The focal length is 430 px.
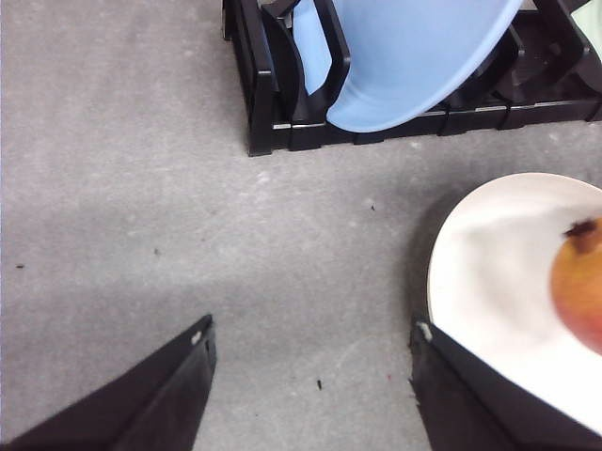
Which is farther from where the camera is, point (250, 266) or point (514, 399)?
point (250, 266)

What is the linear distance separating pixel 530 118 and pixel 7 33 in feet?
1.331

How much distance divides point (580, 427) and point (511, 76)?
33.3 centimetres

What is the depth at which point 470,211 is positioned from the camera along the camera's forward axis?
11.66 inches

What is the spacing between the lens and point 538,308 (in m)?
0.293

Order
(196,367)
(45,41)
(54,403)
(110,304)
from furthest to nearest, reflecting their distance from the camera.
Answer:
(45,41)
(110,304)
(54,403)
(196,367)

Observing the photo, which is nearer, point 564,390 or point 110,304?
point 110,304

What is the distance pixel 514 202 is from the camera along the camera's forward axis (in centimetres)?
31.2

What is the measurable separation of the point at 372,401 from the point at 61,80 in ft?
0.967

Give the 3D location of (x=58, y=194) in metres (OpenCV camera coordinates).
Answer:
(-0.156, -0.019, 0.264)

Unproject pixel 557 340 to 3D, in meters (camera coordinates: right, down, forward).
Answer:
(0.162, 0.077, 0.285)

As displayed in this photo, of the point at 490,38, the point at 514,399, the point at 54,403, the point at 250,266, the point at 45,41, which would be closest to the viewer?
the point at 514,399

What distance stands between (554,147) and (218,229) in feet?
0.938

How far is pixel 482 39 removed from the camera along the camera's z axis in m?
0.198

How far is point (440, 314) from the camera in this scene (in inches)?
10.34

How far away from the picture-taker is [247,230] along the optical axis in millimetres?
279

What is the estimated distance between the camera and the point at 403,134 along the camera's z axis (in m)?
0.333

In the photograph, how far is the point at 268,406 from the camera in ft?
0.784

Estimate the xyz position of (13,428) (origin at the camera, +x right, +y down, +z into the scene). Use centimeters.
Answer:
(-14.9, 10.1, 21.1)

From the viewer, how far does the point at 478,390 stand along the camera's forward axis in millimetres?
86

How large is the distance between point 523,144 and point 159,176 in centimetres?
28.8

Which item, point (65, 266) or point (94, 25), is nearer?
point (65, 266)

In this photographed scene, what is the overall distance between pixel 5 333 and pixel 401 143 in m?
0.283
